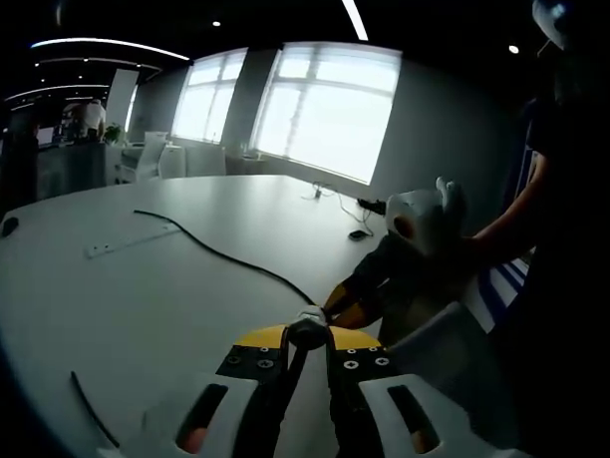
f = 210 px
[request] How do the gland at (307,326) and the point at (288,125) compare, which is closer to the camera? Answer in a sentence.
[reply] From the camera's viewpoint, the closer of the gland at (307,326) and the point at (288,125) is the gland at (307,326).
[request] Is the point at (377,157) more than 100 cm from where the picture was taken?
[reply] Yes.
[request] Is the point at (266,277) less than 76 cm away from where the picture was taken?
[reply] Yes.
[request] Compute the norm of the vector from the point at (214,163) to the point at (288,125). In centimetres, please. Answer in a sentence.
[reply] The point at (214,163) and the point at (288,125) sit about 132.6 cm from each other.
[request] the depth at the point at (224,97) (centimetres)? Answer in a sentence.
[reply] The range from the camera to the point at (224,97) is 311.7 cm.
